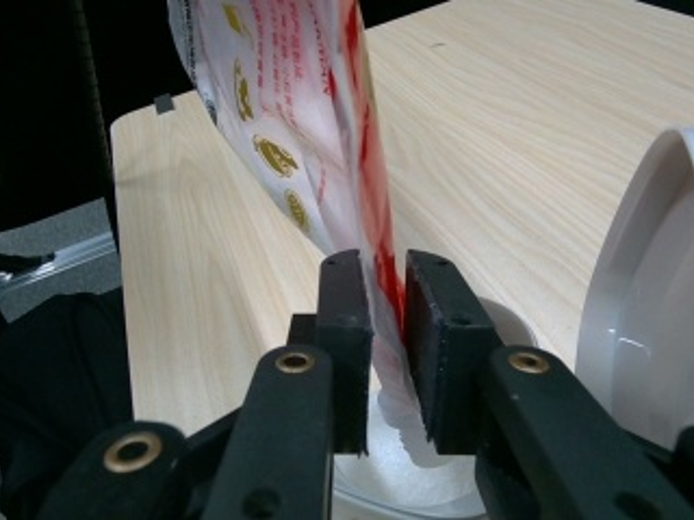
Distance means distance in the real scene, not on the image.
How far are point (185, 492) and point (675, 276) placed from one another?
0.116 m

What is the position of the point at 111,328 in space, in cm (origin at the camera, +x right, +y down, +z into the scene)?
(-21.1, 6.1, 41.9)

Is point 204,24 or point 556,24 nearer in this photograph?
point 204,24

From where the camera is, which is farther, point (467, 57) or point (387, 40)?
point (387, 40)

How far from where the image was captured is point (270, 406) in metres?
0.063

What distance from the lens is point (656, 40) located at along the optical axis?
0.461 m

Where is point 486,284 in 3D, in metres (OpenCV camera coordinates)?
(0.086, 0.015, 0.291)

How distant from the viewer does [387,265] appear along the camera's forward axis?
0.099m

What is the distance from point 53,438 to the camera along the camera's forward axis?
0.333 metres

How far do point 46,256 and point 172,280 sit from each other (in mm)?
1245

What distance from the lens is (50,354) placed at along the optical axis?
0.399 meters

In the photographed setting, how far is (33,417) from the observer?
1.135 ft

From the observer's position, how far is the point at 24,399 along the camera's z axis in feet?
1.200

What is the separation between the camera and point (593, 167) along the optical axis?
348 millimetres

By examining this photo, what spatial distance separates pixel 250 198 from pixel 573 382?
35.4cm

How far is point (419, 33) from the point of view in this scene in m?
0.566

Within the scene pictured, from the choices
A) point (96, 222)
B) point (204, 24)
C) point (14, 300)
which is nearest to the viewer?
point (204, 24)

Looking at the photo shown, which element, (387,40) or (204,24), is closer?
(204,24)

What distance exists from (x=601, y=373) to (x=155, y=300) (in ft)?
0.945

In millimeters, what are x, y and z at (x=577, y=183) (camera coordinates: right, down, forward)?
(166, -56, 340)

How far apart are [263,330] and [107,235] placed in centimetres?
126.0

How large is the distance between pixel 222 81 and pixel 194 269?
205 millimetres

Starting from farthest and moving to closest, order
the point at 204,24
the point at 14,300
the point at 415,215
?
the point at 14,300 > the point at 415,215 > the point at 204,24
